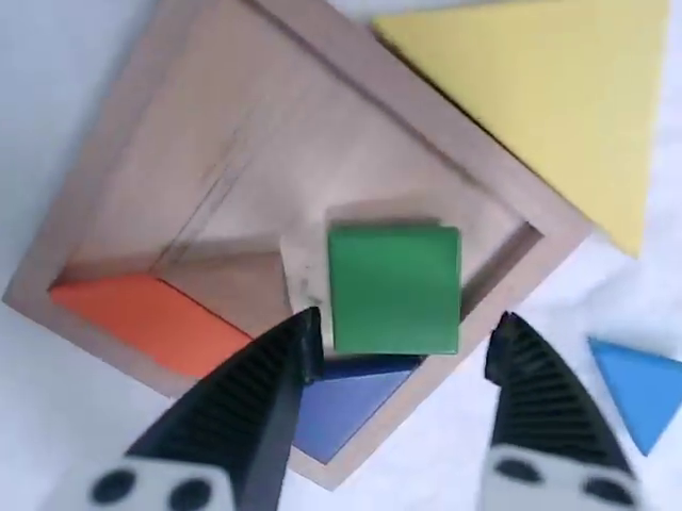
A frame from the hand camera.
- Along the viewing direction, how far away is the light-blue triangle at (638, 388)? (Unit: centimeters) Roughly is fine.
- 15 cm from the camera.
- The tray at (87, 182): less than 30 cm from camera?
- Yes.
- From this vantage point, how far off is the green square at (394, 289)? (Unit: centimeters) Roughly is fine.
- Approximately 13 cm.
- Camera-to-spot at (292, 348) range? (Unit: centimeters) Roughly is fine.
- Somewhere near 11 cm.
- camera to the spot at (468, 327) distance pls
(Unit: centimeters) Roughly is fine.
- Depth: 14 cm.
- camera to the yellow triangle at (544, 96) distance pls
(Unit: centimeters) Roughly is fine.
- The depth is 12 cm.
